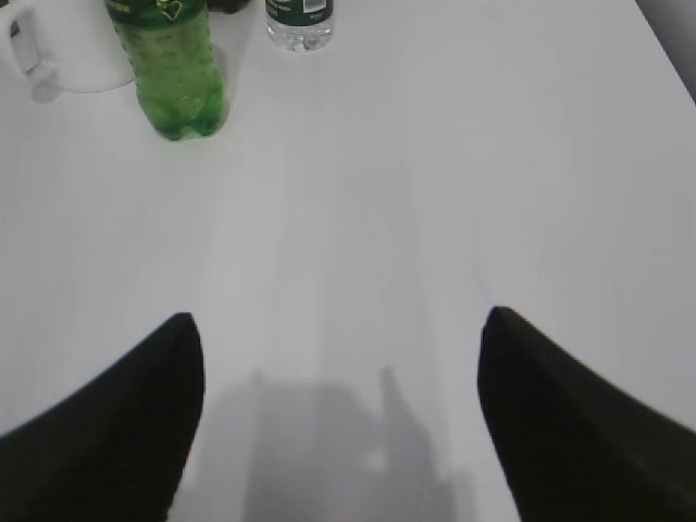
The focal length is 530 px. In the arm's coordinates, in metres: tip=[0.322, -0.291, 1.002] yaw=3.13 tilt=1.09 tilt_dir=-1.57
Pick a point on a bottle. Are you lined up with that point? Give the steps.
Bottle: at (185, 100)
Where the gripper would land if lowered vertically: (344, 513)
Error right in the image ~ -0.099 m
Error up in the image ~ 0.229 m
Image right, in the arm's axes = (cos(yaw), sin(yaw)) = (cos(3.13), sin(3.13)) = (-1.000, 0.012)
Image up, in the arm's axes = (-sin(yaw), cos(yaw)) = (-0.012, -1.000)
Move = error right * image right + error up * image up = -0.099 * (-1.000, 0.012) + 0.229 * (-0.012, -1.000) = (0.096, -0.230) m
Goal = tip + move = (0.322, -0.291) + (0.096, -0.230) = (0.418, -0.521) m
Distance to move = sqrt(0.096**2 + (-0.230)**2) = 0.249 m
Lined up (within 0.02 m)? 0.249 >= 0.02, so no
